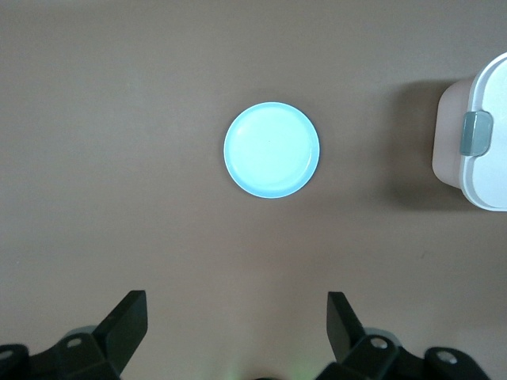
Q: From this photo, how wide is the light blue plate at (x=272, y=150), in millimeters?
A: 184
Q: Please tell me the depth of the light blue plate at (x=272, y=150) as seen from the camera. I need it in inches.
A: 24
